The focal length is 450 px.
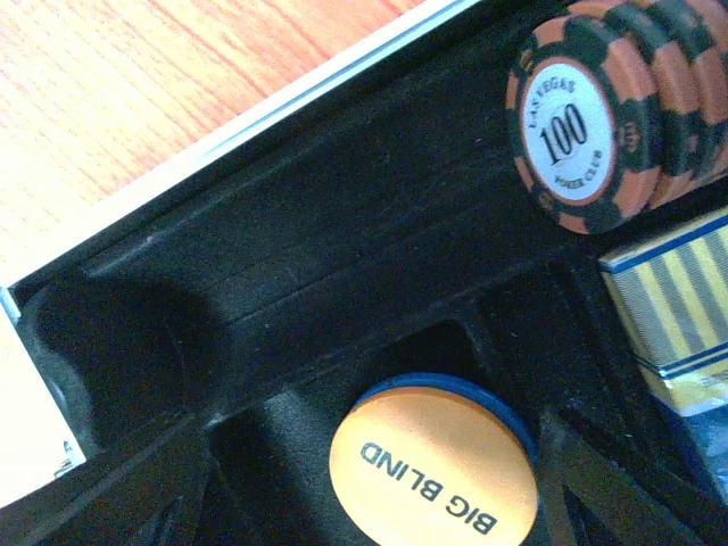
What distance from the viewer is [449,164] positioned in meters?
0.105

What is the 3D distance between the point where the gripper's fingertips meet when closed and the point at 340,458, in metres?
0.018

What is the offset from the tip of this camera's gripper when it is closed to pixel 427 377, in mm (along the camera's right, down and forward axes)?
(14, -9, 9)

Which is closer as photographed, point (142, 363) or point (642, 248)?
point (642, 248)

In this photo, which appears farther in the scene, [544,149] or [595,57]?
[544,149]

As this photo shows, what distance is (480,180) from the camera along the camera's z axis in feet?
0.344

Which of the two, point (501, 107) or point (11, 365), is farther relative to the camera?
point (11, 365)

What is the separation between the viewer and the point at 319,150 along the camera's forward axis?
9.4cm

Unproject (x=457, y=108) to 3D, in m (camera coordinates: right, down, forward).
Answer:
(0.021, -0.037, 0.099)

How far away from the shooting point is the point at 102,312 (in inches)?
4.02

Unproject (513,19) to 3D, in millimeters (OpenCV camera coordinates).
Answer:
(28, -48, 84)

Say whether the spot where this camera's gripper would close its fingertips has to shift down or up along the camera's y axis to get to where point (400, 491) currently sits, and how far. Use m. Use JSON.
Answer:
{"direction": "down", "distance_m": 0.018}

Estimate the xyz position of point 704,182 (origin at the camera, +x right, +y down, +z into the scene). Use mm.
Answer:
(58, -15, 75)

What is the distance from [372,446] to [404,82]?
0.266ft

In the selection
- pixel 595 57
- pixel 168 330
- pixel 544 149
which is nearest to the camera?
pixel 595 57

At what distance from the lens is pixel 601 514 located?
7.0 centimetres

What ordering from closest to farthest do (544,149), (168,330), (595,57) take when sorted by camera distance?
1. (595,57)
2. (544,149)
3. (168,330)

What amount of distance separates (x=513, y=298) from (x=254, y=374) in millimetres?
65

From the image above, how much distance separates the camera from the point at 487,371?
99 millimetres

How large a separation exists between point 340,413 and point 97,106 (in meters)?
0.107

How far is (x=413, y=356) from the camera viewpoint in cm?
11.0

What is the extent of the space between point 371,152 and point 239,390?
2.51 inches

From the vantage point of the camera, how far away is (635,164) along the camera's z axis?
0.226 feet

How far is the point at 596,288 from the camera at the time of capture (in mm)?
91

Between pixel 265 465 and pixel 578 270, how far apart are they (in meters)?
0.090

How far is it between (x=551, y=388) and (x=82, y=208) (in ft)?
0.445

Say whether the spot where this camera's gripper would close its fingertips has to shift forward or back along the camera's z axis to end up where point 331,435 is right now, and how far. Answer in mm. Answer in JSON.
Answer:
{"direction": "forward", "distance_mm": 22}
